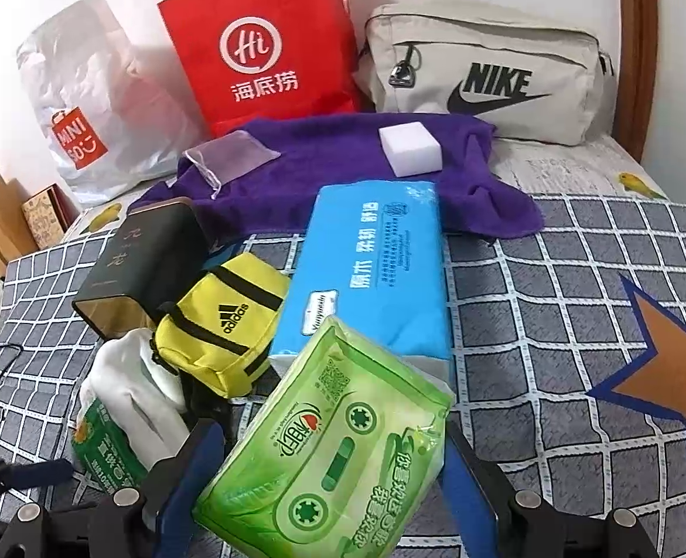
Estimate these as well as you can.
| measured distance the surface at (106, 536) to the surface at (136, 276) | 22.0 centimetres |
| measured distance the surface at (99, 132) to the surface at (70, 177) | 13.2 centimetres |
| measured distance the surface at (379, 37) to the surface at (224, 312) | 40.8 centimetres |
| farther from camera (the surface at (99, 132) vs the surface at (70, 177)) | the surface at (70, 177) |
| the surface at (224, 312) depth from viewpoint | 23.2 centimetres |
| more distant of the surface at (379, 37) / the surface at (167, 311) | the surface at (379, 37) |
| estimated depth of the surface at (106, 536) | 4.7 centimetres |
